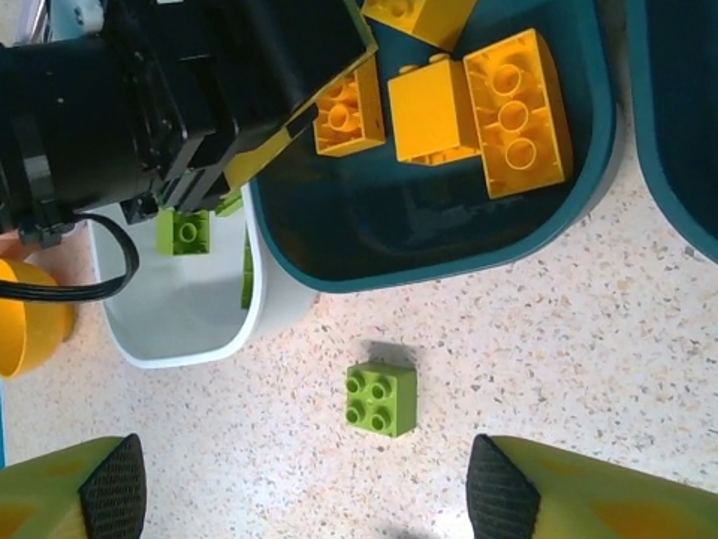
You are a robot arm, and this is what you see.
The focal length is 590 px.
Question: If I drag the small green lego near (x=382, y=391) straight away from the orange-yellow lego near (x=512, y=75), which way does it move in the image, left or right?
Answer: left

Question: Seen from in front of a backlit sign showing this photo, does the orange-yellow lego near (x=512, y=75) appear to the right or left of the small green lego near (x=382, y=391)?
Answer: right

